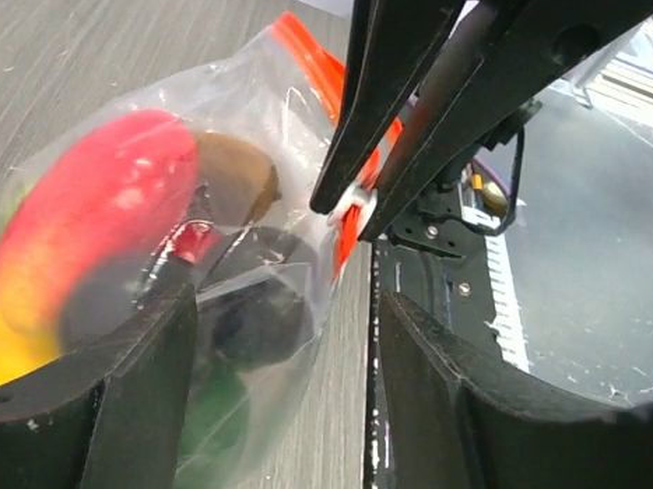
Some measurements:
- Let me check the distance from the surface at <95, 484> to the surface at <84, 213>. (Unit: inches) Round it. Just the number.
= 6
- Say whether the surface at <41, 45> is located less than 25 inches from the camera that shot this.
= yes
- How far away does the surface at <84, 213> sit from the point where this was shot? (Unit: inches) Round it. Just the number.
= 8
